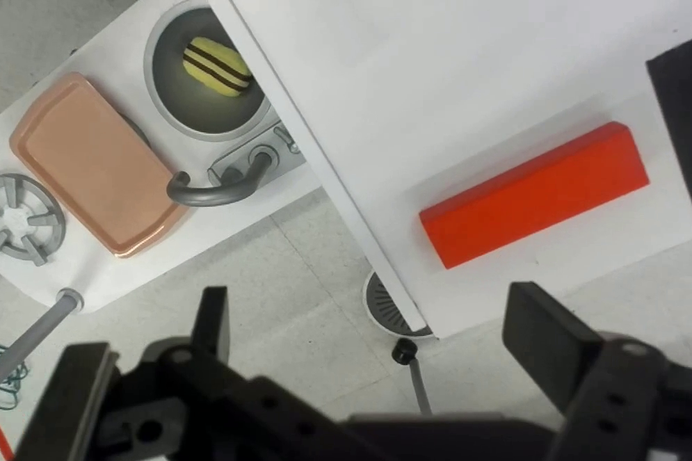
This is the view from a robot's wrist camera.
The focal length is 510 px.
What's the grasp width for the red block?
Approx. 3.1 centimeters.
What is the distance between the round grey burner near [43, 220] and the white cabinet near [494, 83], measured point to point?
Approx. 65.0 centimeters.
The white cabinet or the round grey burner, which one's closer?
The white cabinet.
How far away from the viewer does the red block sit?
Approx. 22.9 centimeters.
